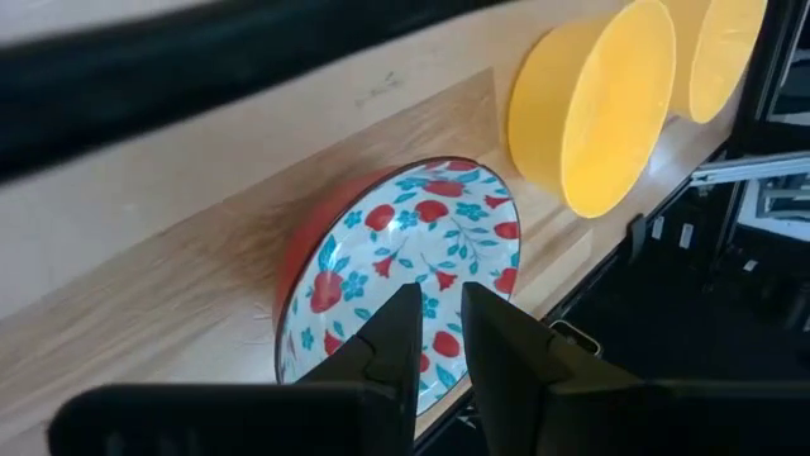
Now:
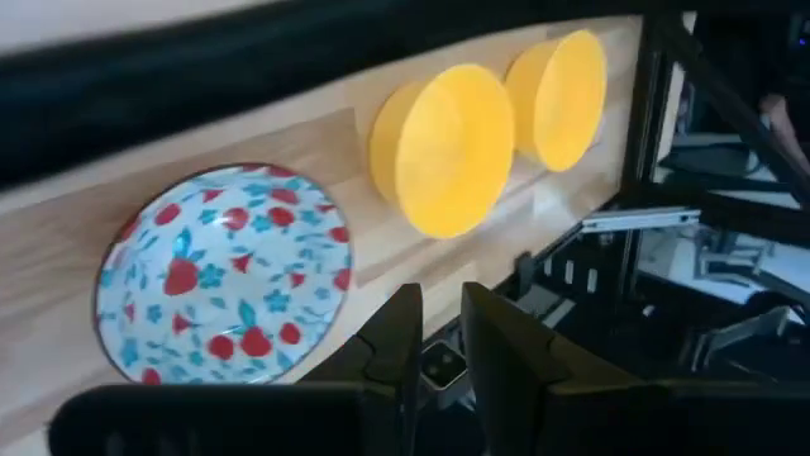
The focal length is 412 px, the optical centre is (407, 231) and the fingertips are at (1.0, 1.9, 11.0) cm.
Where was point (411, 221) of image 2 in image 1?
[568, 199]
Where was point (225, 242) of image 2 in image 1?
[368, 245]
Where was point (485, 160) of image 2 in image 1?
[631, 117]
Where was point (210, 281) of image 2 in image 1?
[354, 291]
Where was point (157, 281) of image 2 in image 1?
[306, 300]
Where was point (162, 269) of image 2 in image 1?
[310, 285]
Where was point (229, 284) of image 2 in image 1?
[372, 291]
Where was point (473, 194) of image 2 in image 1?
[616, 158]
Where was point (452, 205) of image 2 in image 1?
[594, 174]
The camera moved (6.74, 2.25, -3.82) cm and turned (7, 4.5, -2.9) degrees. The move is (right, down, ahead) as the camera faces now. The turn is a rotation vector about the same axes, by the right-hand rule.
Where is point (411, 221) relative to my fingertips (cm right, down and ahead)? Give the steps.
In image 1: (568, 199)
Lens distortion: small
Without the rotation = (568, 199) rotated by (-7, -4.5, 2.9) degrees = (532, 257)
Shift in x = 532 - 411 = 121 px
Pixels from centre = 532 - 407 = 125 px
Depth = (focal length * move right - pixels from centre * move ahead) / shift = (412 * 6.74 - 125 * (-3.82)) / 121 = (2776.88 - (-477.5)) / 121 = 3254.38 / 121 = 26.9 cm
Right of the camera = (x - centre x) * depth / focal length = (411 - 407) * 26.9 / 412 = 0.3 cm
Down from the camera = (y - centre y) * depth / focal length = (221 - 231) * 26.9 / 412 = -0.7 cm
From the fingertips = (right, down, depth) - fingertips = (0.3, -0.7, 26.9) - (1.0, 1.9, 11.0) = (-0.7, -2.6, 15.9) cm
Between the fingers? no
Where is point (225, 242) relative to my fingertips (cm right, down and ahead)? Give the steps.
In image 1: (368, 245)
Lens distortion: small
Without the rotation = (368, 245) rotated by (-7, -4.5, 2.9) degrees = (332, 293)
Shift in x = 332 - 225 = 107 px
Pixels from centre = 332 - 407 = -75 px
Depth = (focal length * move right - pixels from centre * move ahead) / shift = (412 * 6.74 - (-75) * (-3.82)) / 107 = (2776.88 - 286.5) / 107 = 2490.38 / 107 = 23.3 cm
Right of the camera = (x - centre x) * depth / focal length = (225 - 407) * 23.3 / 412 = -10.3 cm
Down from the camera = (y - centre y) * depth / focal length = (242 - 231) * 23.3 / 412 = 0.6 cm
From the fingertips = (right, down, depth) - fingertips = (-10.3, 0.6, 23.3) - (1.0, 1.9, 11.0) = (-11.3, -1.3, 12.3) cm
Between the fingers? no
